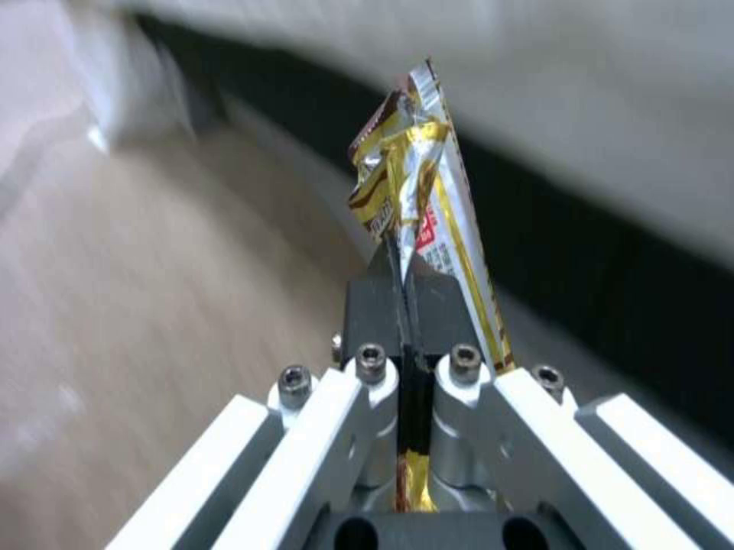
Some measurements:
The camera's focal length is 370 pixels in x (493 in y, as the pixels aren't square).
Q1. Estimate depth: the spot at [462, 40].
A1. Maybe 21.8 cm.

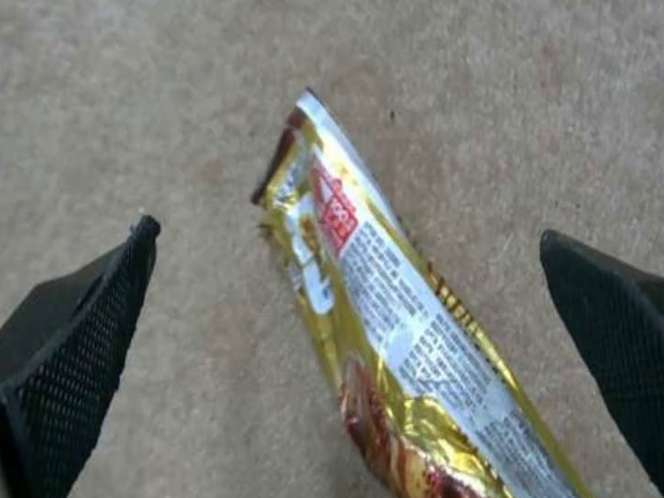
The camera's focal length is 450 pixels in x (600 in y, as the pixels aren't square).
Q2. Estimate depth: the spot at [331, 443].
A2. Maybe 20.5 cm.

